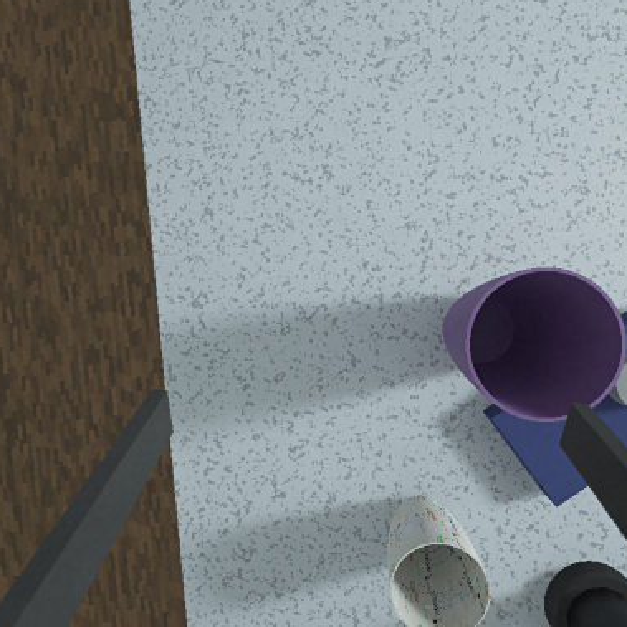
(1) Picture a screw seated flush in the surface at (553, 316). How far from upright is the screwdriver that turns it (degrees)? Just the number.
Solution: 84
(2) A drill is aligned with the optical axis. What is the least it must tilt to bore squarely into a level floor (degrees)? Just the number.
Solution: 6
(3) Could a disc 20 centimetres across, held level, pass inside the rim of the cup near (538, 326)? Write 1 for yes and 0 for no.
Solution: 0
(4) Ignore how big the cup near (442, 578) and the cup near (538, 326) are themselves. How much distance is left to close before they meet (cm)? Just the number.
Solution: 12
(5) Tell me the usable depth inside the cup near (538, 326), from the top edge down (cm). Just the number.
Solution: 15
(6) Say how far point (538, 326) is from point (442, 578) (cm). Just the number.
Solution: 25
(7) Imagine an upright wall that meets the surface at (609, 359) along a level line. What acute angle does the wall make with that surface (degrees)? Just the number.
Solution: 1
